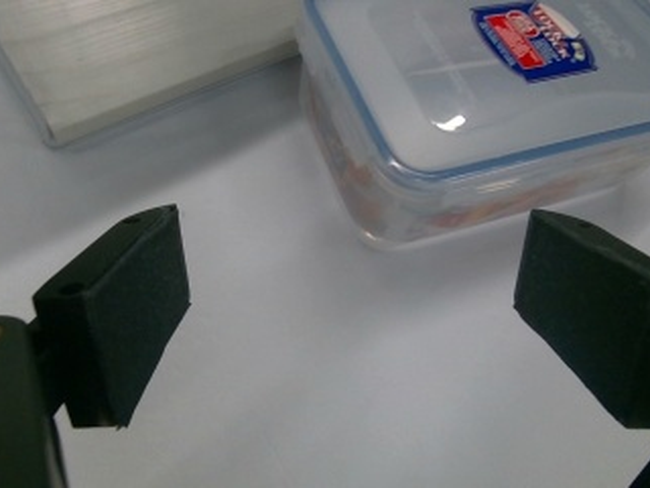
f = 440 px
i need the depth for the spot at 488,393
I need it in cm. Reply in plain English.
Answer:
19.6 centimetres, roughly.
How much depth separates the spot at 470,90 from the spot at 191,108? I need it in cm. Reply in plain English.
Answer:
It's 6.3 centimetres farther away.
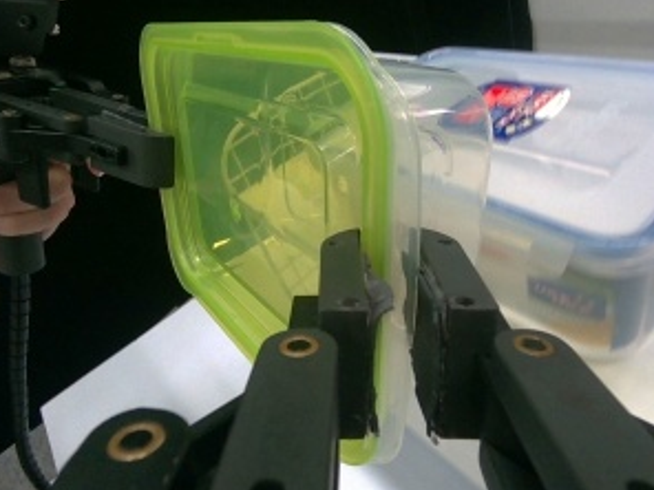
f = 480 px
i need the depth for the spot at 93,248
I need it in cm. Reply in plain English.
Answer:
111.4 centimetres, roughly.
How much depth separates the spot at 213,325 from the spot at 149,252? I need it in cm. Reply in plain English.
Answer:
It's 60.8 centimetres farther away.
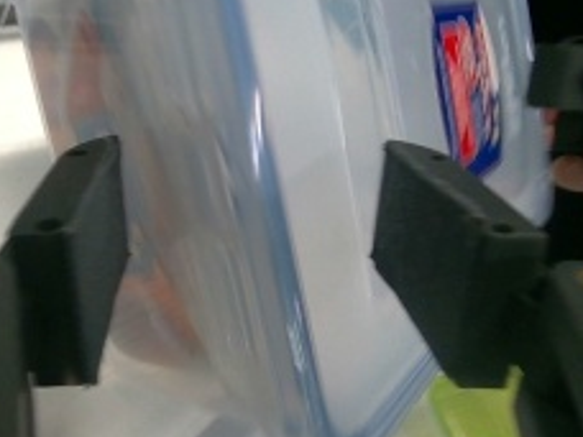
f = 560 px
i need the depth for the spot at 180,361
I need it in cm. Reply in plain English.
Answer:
15.3 centimetres, roughly.
